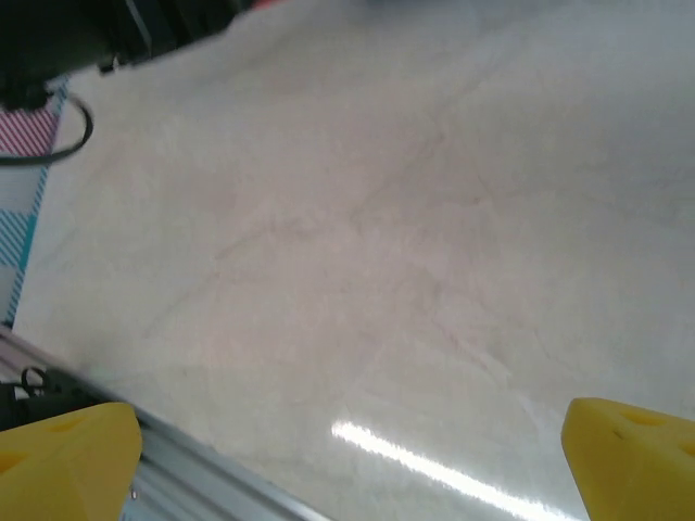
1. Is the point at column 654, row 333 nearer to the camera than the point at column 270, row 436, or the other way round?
the point at column 654, row 333
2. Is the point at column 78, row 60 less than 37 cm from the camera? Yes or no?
yes
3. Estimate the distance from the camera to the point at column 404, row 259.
~30.0 cm
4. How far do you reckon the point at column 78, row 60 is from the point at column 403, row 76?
~22.6 cm
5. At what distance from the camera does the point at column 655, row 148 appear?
~22.9 cm
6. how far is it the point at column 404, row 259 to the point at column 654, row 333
~14.8 cm
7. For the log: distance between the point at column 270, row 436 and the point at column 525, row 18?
~35.4 cm
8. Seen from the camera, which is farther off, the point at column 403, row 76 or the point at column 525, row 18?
the point at column 403, row 76
